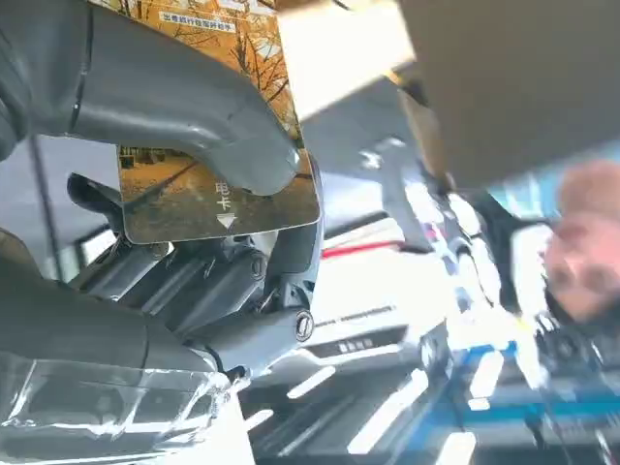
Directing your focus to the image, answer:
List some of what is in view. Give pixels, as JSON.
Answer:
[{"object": "card", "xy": [204, 184]}]

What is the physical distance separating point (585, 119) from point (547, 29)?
72 millimetres

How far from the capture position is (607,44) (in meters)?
0.282

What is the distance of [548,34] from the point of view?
0.301 m

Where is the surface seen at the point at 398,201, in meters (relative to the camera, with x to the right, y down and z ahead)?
(0.778, -0.279, 3.790)

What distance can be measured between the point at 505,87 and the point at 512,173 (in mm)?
65

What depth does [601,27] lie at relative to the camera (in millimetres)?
286

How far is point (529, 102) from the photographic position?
0.989 feet

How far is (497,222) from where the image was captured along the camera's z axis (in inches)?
78.99

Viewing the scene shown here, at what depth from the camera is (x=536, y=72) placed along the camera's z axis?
0.992ft

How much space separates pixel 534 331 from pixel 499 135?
1953 mm

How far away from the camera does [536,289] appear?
1.921 m

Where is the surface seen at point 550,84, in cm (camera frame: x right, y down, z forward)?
(16.4, -10.1, 29.7)

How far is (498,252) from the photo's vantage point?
2003 millimetres
